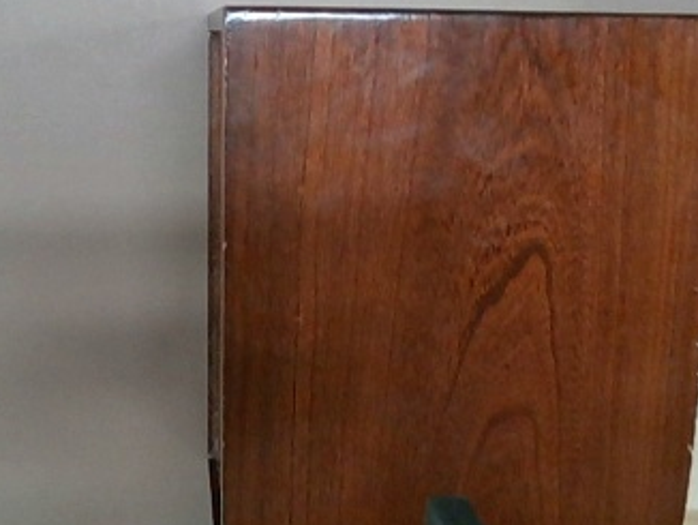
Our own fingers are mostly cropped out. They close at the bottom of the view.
how far is the box at (465, 324) in front of gripper along the direction its pointing
a. 212.9cm b. 25.7cm c. 52.0cm d. 105.3cm
b.
State the lateral offset of the box at (465, 324) with respect to the gripper tips.
a. 12.7cm to the right b. 12.7cm to the left
a.
